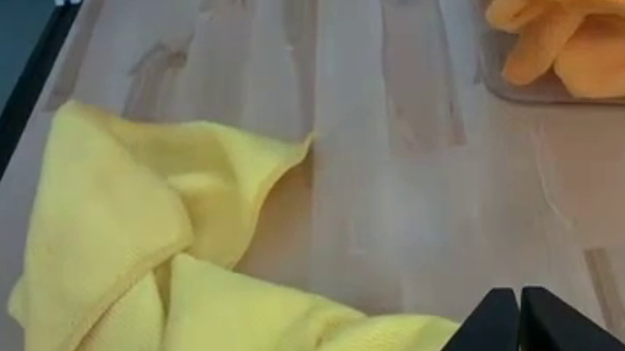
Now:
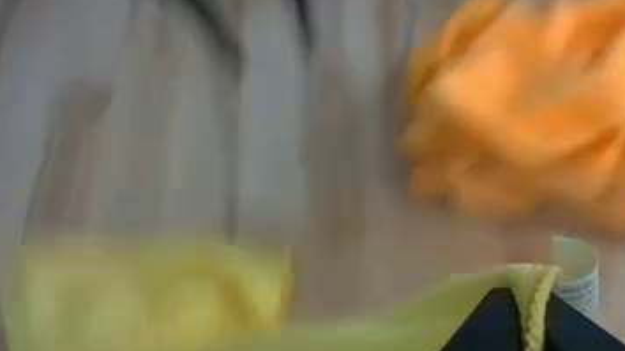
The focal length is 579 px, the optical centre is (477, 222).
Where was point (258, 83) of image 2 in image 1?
[327, 14]
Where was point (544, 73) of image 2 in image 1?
out of view
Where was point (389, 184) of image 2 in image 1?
[481, 86]
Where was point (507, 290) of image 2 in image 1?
on the gripper
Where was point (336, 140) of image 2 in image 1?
[415, 52]
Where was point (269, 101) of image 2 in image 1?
[339, 28]
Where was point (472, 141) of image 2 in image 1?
out of view
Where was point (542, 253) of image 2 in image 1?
out of view
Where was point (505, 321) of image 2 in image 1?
on the gripper
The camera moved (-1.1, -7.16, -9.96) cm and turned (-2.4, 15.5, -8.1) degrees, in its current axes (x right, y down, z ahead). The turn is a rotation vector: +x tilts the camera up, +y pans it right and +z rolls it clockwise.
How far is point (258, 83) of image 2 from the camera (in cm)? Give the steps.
In image 1: (327, 14)
Lens distortion: small
Without the rotation = (327, 14) rotated by (2.4, -15.5, 8.1) degrees = (177, -72)
Disparity in y = -72 − 83 = -155 px
Pixels from centre = -72 − 222 = -294 px
Depth = (focal length × move down − pixels from centre × move ahead) / disparity = (579 × (-7.16) − (-294) × (-9.96)) / (-155) = (-4145.64 − 2928.24) / (-155) = -7073.88 / (-155) = 45.6 cm
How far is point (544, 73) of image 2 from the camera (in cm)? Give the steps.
In image 1: out of view, so can't triangulate
Estimated depth ≈ 37.8 cm
